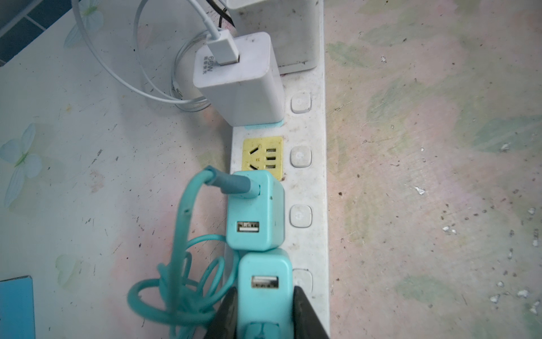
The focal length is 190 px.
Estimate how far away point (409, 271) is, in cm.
13.7
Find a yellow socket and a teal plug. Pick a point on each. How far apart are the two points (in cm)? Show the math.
Yellow socket: pixel (262, 153), depth ≈ 14.2 cm
Teal plug: pixel (265, 278), depth ≈ 7.8 cm
Gap in the image plane ≈ 5.7 cm
Depth gap = 14.2 - 7.8 = 6.4 cm
Distance = √(gap in the image plane² + depth gap²) = √(5.7² + 6.4²) = 8.6 cm
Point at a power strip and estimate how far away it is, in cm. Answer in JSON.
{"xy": [314, 182], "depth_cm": 12.9}
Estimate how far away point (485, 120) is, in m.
0.141
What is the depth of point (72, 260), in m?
0.214
